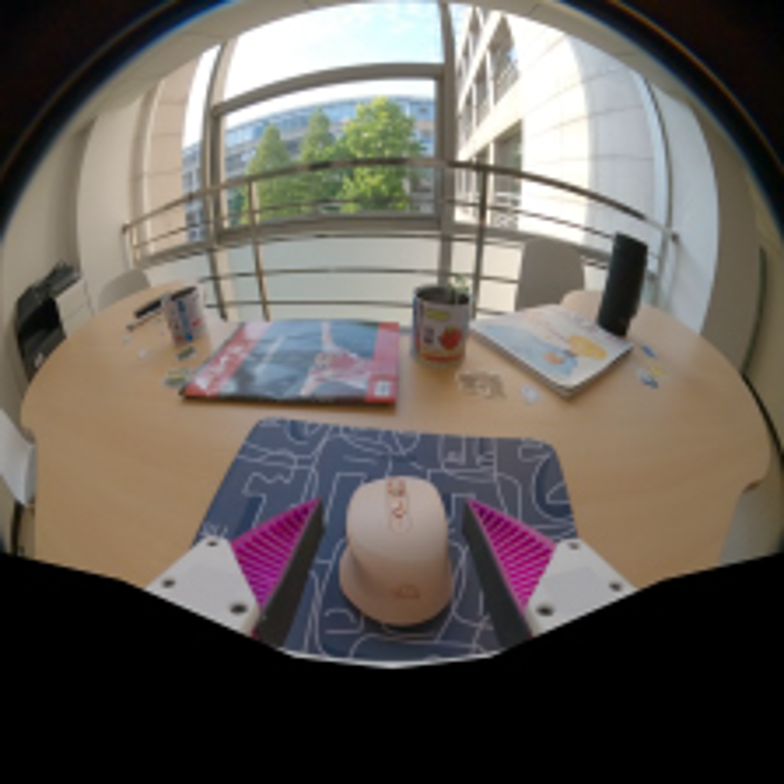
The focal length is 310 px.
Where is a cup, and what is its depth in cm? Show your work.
Location: (442, 313)
Edge pixels: (414, 325), (467, 325)
Size in the image = 467 - 414 = 53 px
Actual size ≈ 6.4 cm
Distance from the camera = focal length × actual size / size in the image = 310 × 6.4 / 53 = 37.4 cm
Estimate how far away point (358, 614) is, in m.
0.158
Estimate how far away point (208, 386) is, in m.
0.344
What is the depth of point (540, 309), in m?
0.546
